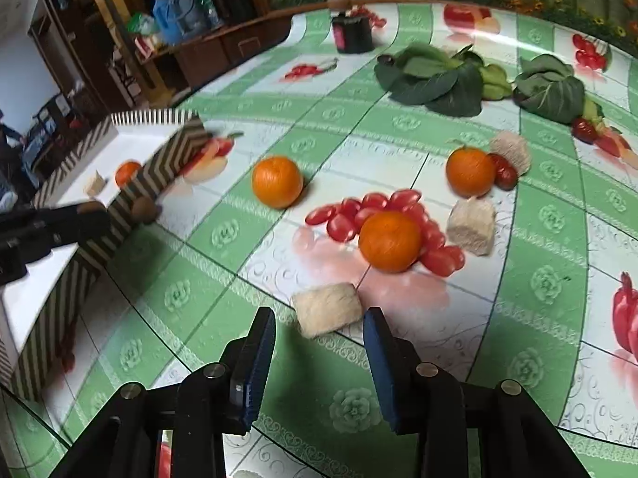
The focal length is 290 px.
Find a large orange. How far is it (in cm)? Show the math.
Pixel: (391, 239)
Edges: (359, 236), (421, 246)
Size in the image = sqrt((421 - 359)^2 + (246 - 236)^2) = 63 px
Physical size ≈ 3.1 cm
Distance from the camera = focal length * physical size / size in the image = 290 * 3.1 / 63 = 14.3 cm
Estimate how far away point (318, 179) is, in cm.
20.0
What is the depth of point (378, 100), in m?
0.252
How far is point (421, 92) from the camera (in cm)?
22.6
